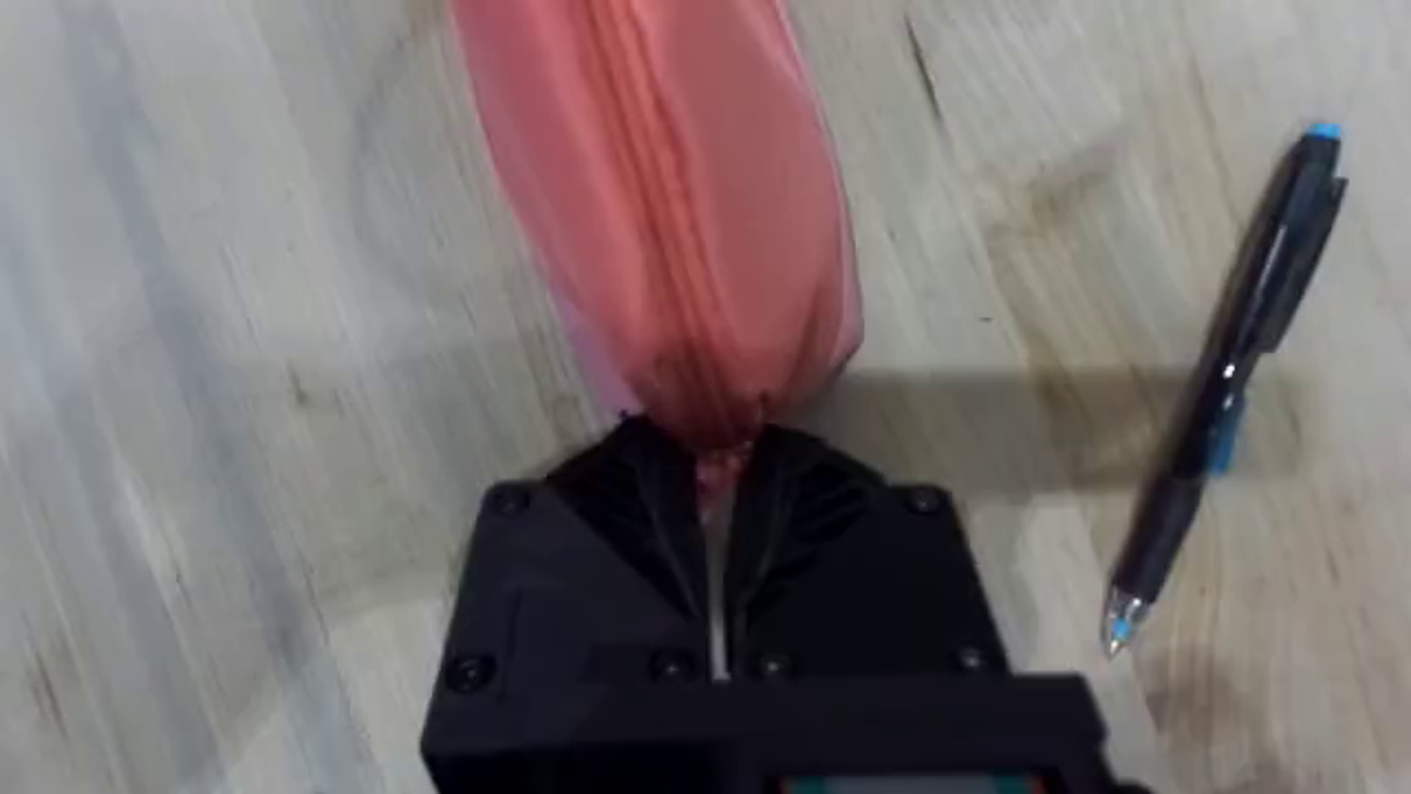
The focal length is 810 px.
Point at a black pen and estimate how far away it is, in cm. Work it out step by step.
Pixel: (1220, 420)
Endpoints: (1109, 651), (1334, 124)
Span in the image = √((1334 - 1109)² + (651 - 124)²) = 573 px
Physical span ≈ 14.9 cm
Distance from the camera = focal length × physical span / span in the image = 810 × 14.9 / 573 = 21.1 cm
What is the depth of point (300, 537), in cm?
25.7
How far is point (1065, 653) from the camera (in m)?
0.226
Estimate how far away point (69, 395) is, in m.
0.266
